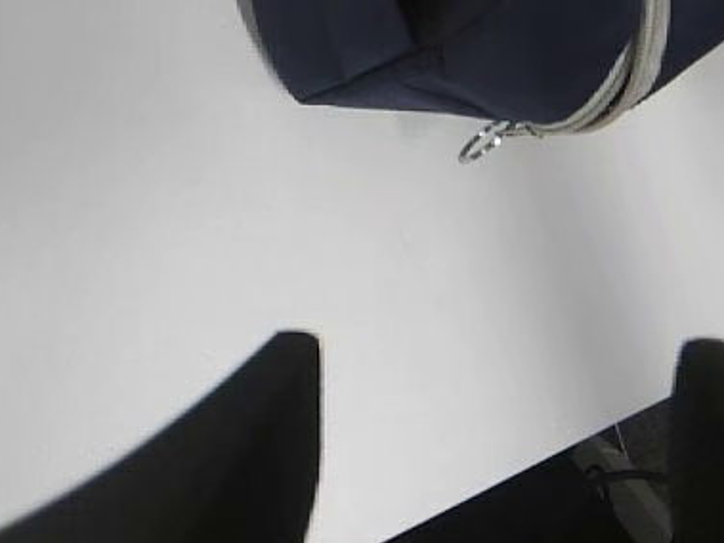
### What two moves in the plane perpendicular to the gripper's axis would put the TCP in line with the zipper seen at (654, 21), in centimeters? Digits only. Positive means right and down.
4.5, -2.2

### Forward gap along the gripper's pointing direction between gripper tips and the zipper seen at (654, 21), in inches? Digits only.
6.9

